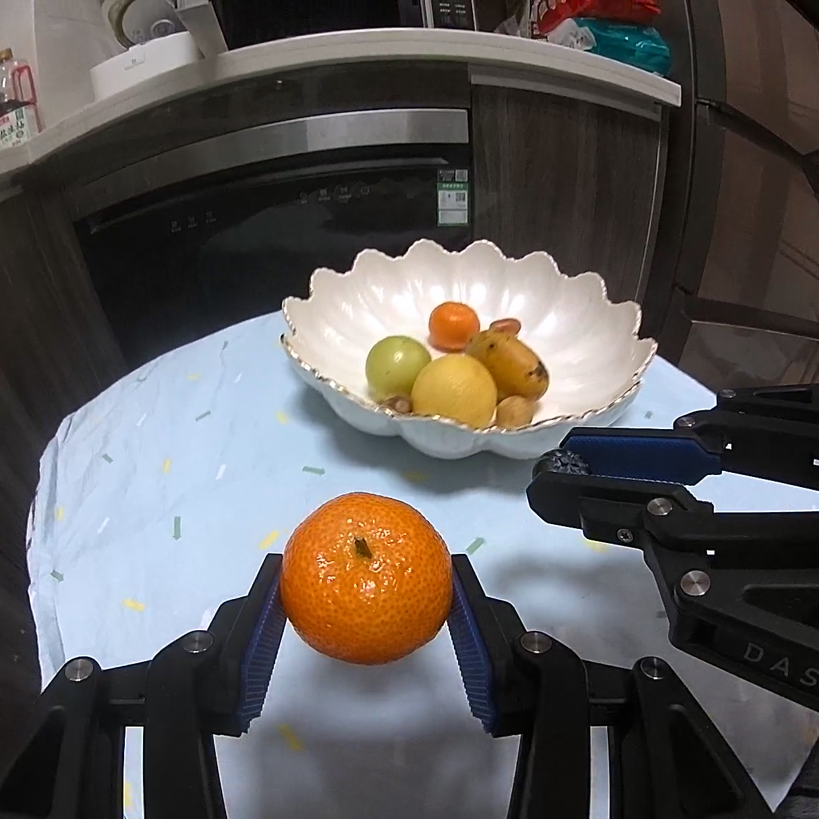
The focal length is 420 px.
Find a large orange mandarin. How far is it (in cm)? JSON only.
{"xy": [364, 571], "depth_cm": 9.1}
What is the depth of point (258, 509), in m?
0.252
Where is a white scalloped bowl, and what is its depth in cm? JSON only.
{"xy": [585, 339], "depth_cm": 31.4}
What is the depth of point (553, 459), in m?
0.131
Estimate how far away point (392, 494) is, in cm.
25.3
